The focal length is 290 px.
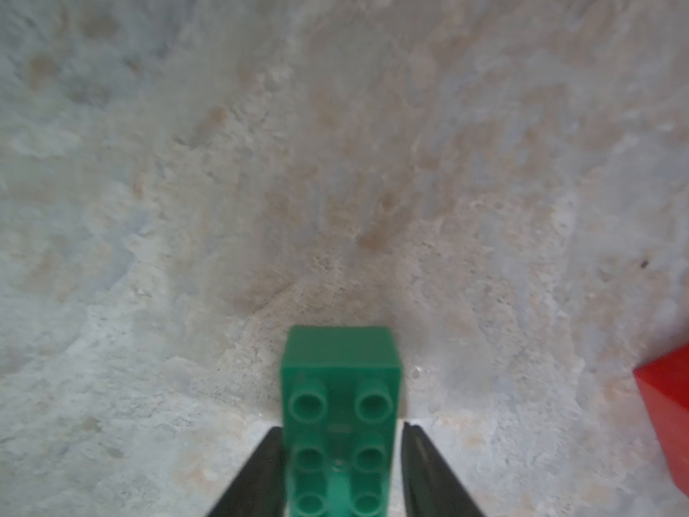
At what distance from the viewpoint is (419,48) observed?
66 mm

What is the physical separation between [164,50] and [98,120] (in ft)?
0.075

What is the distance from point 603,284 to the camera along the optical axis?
8.2 cm

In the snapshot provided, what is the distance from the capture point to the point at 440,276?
81 millimetres

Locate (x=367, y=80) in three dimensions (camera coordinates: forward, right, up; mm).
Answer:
(68, 5, 38)

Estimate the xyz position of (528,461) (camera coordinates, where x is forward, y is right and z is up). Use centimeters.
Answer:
(10.1, 6.7, -6.9)

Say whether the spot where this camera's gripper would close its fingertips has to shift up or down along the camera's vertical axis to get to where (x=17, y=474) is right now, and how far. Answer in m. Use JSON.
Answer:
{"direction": "down", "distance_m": 0.020}

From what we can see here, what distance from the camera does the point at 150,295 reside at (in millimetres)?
86

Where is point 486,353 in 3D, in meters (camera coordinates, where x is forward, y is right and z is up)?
(0.088, 0.044, -0.028)

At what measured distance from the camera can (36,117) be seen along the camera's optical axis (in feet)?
0.232

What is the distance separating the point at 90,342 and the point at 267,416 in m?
0.060

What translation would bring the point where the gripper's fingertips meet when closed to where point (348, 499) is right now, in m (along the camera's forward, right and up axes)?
(-0.009, 0.000, -0.013)

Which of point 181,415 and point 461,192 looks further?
point 181,415

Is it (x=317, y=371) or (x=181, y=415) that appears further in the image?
(x=181, y=415)

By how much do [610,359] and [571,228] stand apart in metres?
0.045

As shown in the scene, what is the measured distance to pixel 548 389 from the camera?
92mm

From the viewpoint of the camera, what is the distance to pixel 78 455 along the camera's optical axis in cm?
10.3

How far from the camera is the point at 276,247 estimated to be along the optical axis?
0.079m

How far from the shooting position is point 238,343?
88 millimetres

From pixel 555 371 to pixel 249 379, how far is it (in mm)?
98

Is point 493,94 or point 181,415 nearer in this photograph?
point 493,94

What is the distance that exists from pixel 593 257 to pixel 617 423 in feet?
0.201

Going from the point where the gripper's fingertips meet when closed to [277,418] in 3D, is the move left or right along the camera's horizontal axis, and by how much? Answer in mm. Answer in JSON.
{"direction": "left", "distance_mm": 24}

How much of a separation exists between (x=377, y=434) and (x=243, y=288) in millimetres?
55

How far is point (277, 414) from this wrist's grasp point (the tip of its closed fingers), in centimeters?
2.4
